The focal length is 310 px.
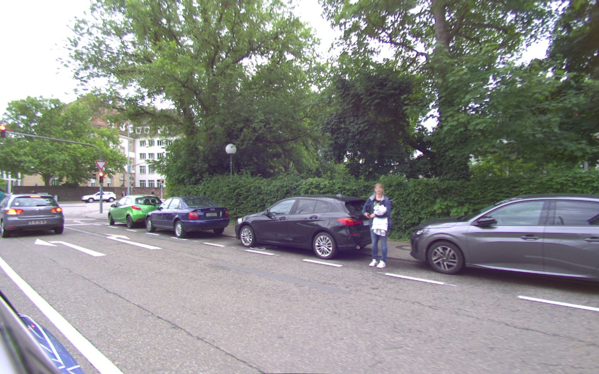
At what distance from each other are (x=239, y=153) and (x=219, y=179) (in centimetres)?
224

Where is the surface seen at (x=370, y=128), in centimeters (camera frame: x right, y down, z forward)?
(246, -180, 1008)

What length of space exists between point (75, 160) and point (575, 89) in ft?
188

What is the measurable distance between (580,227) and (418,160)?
834 centimetres

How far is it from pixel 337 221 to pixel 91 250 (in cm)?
645

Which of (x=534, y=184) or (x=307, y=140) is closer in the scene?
(x=534, y=184)

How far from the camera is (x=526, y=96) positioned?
6728 millimetres

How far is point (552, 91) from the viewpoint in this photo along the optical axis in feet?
21.0

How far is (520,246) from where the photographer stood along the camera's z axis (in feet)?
16.4

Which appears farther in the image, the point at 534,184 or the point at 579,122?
the point at 579,122

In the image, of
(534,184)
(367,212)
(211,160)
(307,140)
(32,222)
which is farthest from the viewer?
(307,140)

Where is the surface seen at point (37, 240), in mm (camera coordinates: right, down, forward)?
(-8332, 1729, 10075)

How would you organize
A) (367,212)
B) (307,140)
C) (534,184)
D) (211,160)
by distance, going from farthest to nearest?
(307,140) > (211,160) > (534,184) > (367,212)

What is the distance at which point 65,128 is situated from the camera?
50014 mm

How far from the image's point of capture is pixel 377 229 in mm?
6209

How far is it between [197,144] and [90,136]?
44.8m

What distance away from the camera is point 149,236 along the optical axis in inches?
444

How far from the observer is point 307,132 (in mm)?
17262

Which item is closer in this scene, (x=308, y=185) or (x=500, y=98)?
(x=500, y=98)

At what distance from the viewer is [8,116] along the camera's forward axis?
46205 mm

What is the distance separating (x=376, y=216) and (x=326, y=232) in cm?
134

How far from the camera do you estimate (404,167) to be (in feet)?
34.4

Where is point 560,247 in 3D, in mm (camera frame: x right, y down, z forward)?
(4029, 907, 4719)
